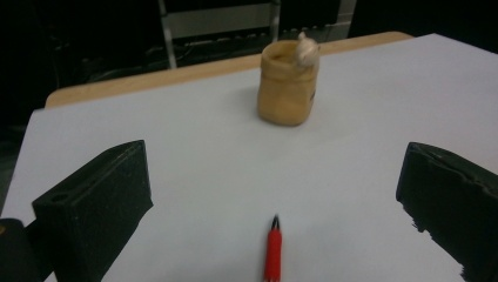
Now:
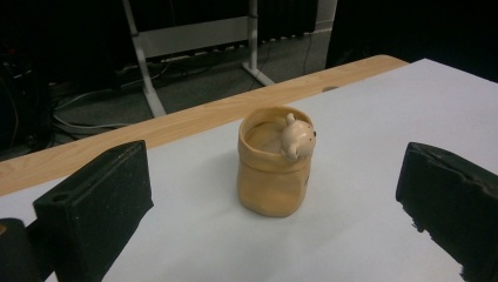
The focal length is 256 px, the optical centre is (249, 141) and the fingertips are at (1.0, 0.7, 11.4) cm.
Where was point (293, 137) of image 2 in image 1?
[302, 49]
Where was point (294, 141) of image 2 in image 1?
[303, 51]
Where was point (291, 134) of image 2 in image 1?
[301, 47]
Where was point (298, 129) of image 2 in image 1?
[307, 45]
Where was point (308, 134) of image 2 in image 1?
[314, 48]
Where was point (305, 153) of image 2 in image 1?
[312, 62]
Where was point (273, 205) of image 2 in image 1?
[284, 111]
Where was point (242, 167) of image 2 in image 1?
[262, 81]
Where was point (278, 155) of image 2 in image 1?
[291, 66]
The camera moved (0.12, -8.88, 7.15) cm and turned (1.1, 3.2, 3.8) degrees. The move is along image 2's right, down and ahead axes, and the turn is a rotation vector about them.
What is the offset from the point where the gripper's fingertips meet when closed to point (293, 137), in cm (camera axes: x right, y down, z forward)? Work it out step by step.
Match in image 1: (302, 49)
Lens distortion: small
With the camera's turn undone = (302, 49) rotated by (-1.1, -3.2, -3.8) degrees = (281, 53)
Parallax in y = 53 - 137 = -84 px
Pixels from centre = 53 - 141 = -88 px
Depth = (focal length * move down - pixels from centre * move ahead) / parallax = (256 * (-8.88) - (-88) * 7.15) / (-84) = (-2273.28 - (-629.2)) / (-84) = -1644.08 / (-84) = 19.6 cm
Right of the camera = (x - centre x) * depth / focal length = (293 - 249) * 19.6 / 256 = 3.4 cm
Down from the camera = (y - centre y) * depth / focal length = (137 - 141) * 19.6 / 256 = -0.3 cm
Offset = (right, down, depth) - fingertips = (3.4, -0.3, 19.6) - (1.0, 0.7, 11.4) = (2.4, -1.0, 8.2) cm
Would the fingertips close on that exact spot? no
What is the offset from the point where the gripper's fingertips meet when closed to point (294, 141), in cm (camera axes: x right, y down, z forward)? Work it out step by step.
Match in image 1: (303, 51)
Lens distortion: small
With the camera's turn undone = (303, 51) rotated by (-1.1, -3.2, -3.8) degrees = (282, 54)
Parallax in y = 54 - 141 = -87 px
Pixels from centre = 54 - 141 = -87 px
Depth = (focal length * move down - pixels from centre * move ahead) / parallax = (256 * (-8.88) - (-87) * 7.15) / (-87) = (-2273.28 - (-622.05)) / (-87) = -1651.23 / (-87) = 19.0 cm
Right of the camera = (x - centre x) * depth / focal length = (294 - 249) * 19.0 / 256 = 3.3 cm
Down from the camera = (y - centre y) * depth / focal length = (141 - 141) * 19.0 / 256 = 0.0 cm
Offset = (right, down, depth) - fingertips = (3.3, 0.0, 19.0) - (1.0, 0.7, 11.4) = (2.3, -0.7, 7.6) cm
Would the fingertips close on that exact spot? no
